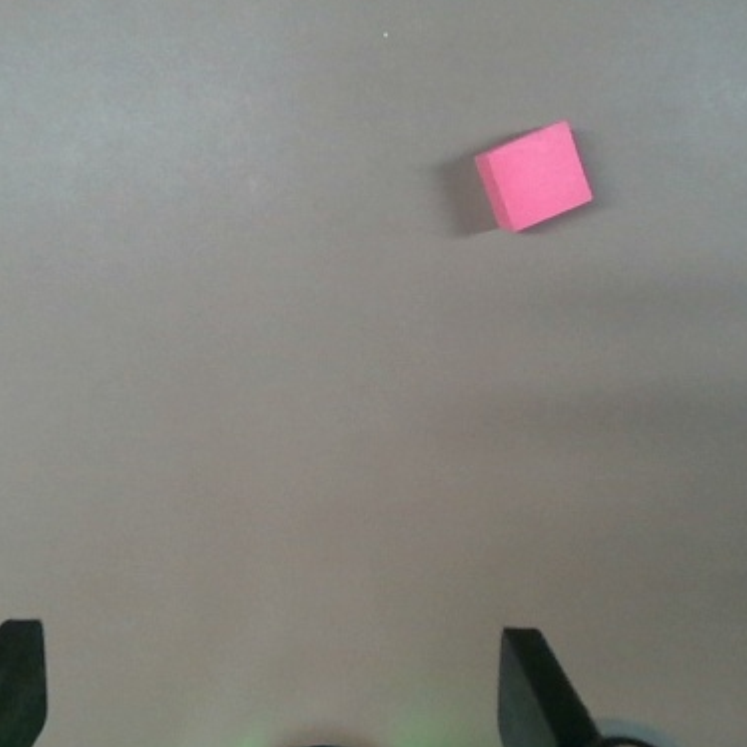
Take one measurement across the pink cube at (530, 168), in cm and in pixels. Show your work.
Real size ≈ 5.9 cm
Edge pixels: (519, 139), (550, 217)
Apparent size = √((550 − 519)² + (217 − 139)²) = 84 px
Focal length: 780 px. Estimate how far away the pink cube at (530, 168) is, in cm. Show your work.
Distance from the camera = focal length × real size ÷ apparent size = 780 × 5.9 ÷ 84 = 54.8 cm
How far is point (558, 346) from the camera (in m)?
0.63
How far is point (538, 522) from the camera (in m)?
0.67
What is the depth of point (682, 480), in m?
0.66
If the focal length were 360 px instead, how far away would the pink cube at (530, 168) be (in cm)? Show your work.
Distance from the camera = focal length × real size ÷ apparent size = 360 × 5.9 ÷ 84 = 25.3 cm
